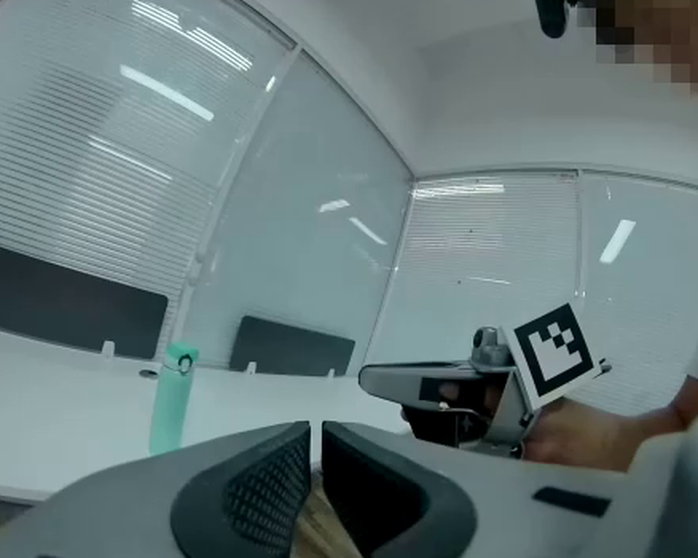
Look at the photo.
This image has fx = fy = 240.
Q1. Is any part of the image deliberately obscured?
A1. Yes, an area in the top right corner is pixelated.

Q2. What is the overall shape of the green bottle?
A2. Tall and cylindrical

Q3. What is the distance between the camera and the spot seen at (172, 400)? I need it in cm.
A3. 31.3

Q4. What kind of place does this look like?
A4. It looks like an office or meeting room with glass walls and blinds.

